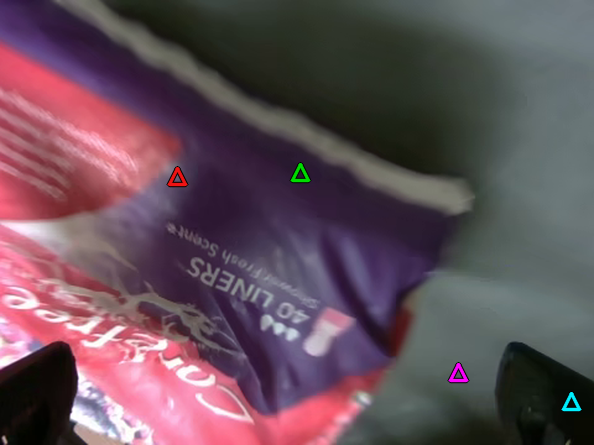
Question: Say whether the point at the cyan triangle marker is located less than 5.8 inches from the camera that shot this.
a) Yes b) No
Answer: a) Yes

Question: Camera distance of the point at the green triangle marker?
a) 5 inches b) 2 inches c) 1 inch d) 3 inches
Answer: a) 5 inches

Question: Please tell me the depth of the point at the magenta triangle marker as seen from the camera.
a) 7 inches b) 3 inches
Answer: a) 7 inches

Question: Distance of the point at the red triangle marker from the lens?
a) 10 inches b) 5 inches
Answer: b) 5 inches

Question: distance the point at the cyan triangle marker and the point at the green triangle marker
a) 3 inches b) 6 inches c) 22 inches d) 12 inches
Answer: a) 3 inches

